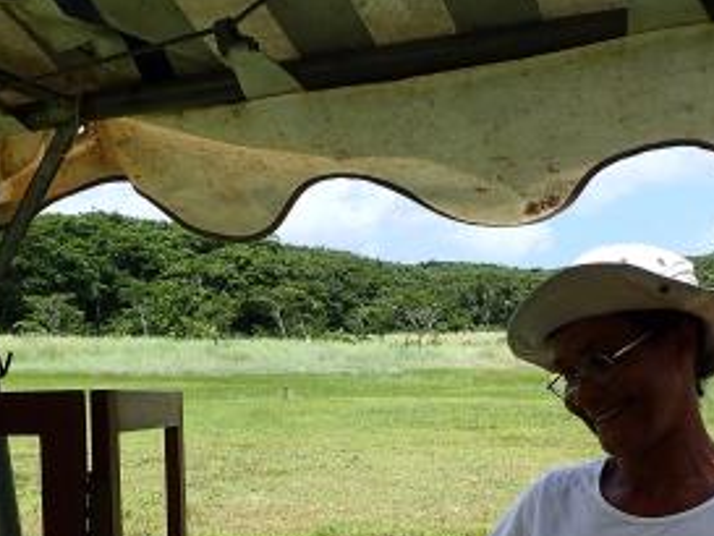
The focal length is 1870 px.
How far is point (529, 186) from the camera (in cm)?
268.1
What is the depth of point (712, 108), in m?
2.447
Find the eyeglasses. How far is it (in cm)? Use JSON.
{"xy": [592, 369], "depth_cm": 213.3}
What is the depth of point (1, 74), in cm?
281.0
